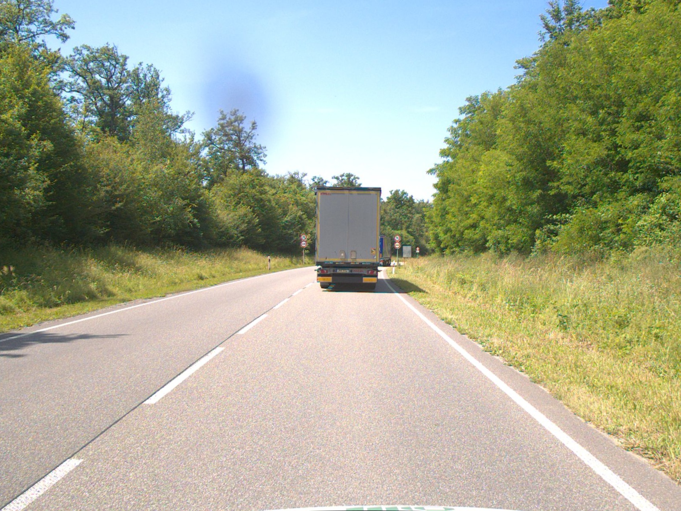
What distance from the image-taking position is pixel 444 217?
55.4 metres

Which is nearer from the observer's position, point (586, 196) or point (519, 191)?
point (586, 196)

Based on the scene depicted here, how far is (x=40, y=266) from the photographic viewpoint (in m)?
24.6

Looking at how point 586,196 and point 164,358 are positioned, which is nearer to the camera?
point 164,358

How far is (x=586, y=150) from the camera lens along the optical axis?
2341 centimetres

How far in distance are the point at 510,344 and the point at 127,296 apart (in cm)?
1623

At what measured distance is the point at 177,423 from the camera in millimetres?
6247

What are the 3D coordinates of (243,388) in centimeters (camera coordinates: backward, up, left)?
(-774, -142, 109)

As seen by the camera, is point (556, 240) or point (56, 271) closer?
point (56, 271)

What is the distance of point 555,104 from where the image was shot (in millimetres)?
28012

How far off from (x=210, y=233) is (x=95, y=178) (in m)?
21.3

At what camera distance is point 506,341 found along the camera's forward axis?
11800mm

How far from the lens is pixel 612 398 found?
22.8ft

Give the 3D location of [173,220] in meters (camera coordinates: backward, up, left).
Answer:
(-47.32, 2.28, 11.38)

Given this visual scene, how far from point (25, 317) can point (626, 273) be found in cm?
1506

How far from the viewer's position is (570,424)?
6220 millimetres

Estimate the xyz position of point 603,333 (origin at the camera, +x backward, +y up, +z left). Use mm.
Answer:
(-11395, -1241, -4419)

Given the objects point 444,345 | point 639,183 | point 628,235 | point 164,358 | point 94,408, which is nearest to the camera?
point 94,408

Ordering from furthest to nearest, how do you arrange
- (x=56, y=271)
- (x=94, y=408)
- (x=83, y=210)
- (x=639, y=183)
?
1. (x=83, y=210)
2. (x=56, y=271)
3. (x=639, y=183)
4. (x=94, y=408)

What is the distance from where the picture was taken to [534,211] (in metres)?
30.1

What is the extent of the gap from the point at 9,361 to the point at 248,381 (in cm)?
393

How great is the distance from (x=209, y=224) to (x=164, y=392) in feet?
178

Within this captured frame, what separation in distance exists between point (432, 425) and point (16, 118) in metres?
24.9
